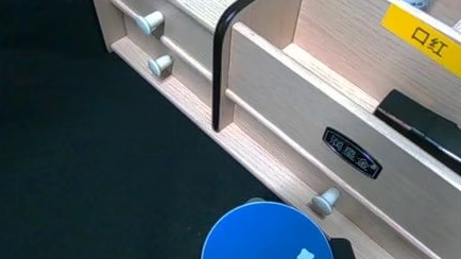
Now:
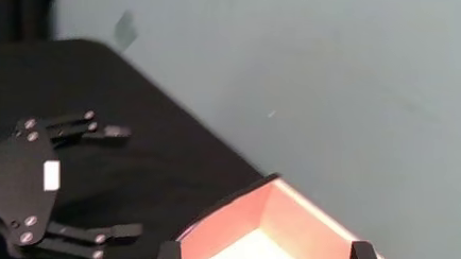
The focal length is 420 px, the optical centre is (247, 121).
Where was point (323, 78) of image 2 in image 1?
out of view
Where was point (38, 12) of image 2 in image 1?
out of view
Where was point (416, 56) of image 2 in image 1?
out of view
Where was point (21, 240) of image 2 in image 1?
out of view
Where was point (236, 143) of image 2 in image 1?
out of view
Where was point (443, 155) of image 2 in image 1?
out of view
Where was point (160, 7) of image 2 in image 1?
out of view
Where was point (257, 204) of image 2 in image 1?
out of view
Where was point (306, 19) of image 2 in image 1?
out of view
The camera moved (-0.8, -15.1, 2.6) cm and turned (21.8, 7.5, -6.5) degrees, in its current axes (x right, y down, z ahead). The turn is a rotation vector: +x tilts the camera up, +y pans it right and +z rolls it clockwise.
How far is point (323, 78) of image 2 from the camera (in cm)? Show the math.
Same point in image 1: out of view, so can't triangulate
Estimated depth ≈ 47.1 cm
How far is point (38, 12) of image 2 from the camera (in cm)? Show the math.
Same point in image 1: out of view, so can't triangulate
Estimated depth ≈ 83.9 cm
